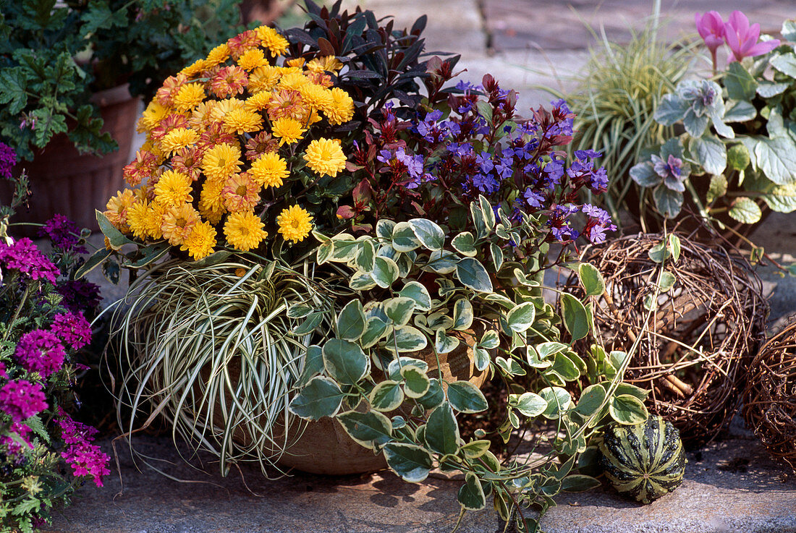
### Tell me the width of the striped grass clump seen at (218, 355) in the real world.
19.0 centimeters

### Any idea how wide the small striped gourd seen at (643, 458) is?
8.1 centimeters

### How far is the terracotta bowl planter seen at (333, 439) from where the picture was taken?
97.9 centimeters

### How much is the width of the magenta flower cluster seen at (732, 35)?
9.8 centimeters

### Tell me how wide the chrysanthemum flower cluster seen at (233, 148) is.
25.4 centimeters

